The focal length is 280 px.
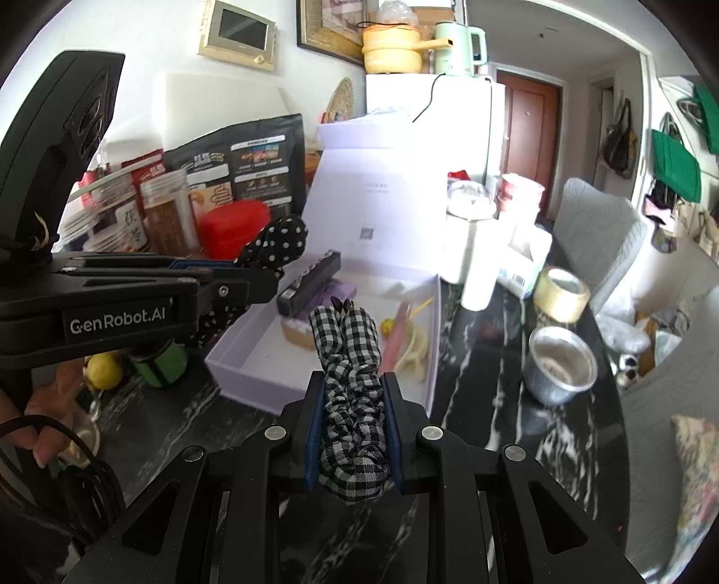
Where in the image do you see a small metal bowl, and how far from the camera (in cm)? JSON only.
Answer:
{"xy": [562, 364], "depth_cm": 27.6}

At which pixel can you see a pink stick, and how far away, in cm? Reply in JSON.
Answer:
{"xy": [398, 333], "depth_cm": 31.1}

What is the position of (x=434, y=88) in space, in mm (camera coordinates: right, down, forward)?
(278, -748, 702)

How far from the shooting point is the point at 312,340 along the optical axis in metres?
0.32

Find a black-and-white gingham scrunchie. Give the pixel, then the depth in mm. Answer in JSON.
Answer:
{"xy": [353, 395], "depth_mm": 105}

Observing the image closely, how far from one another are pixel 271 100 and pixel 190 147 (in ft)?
1.01

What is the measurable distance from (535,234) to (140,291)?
490 mm

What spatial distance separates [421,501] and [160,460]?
263 mm

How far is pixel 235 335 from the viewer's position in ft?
0.97

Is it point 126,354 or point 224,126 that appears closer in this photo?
point 126,354

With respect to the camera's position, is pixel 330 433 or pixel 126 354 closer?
pixel 330 433

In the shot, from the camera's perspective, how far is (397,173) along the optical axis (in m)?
0.41

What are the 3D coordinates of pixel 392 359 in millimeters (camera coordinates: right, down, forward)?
(41, 56, 290)

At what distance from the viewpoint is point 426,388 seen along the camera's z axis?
0.856 ft

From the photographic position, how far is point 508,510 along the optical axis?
0.152 ft

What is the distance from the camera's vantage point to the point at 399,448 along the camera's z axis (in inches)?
2.85

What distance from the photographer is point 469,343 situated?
13.33 inches

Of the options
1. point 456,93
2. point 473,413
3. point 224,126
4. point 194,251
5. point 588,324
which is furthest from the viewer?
point 456,93

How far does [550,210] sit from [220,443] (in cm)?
399.2

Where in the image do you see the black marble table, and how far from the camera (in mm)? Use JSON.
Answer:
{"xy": [477, 404], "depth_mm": 265}

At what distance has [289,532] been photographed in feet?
0.56
